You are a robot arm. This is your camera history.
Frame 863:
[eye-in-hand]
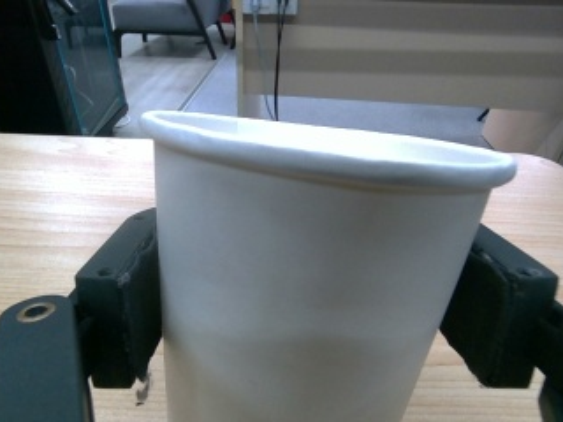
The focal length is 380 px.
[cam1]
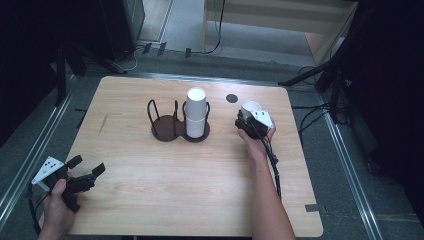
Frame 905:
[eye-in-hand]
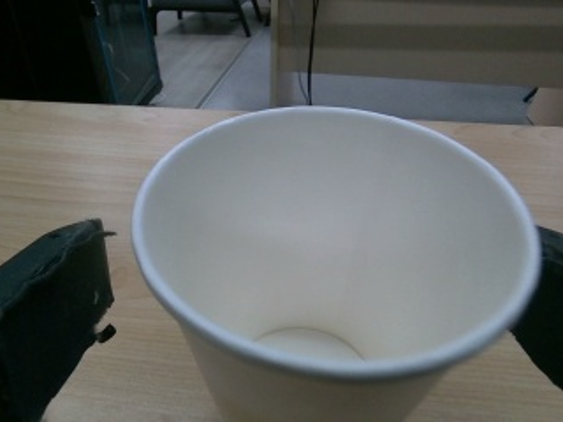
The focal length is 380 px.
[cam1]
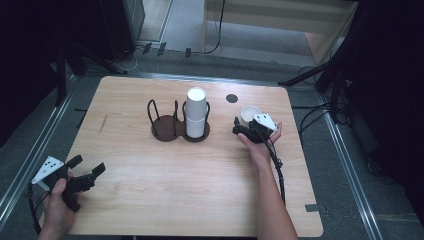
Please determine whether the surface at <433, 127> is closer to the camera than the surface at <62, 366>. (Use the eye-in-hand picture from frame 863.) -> no
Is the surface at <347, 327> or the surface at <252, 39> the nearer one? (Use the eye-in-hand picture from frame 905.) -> surface at <347, 327>
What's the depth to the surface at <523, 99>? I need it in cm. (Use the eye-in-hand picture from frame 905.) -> 207
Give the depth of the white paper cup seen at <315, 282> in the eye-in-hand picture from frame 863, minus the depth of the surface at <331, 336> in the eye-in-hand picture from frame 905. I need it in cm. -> -9
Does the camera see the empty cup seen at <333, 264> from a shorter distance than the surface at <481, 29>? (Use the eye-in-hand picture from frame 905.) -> yes
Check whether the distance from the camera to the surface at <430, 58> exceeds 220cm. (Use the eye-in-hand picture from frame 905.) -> no
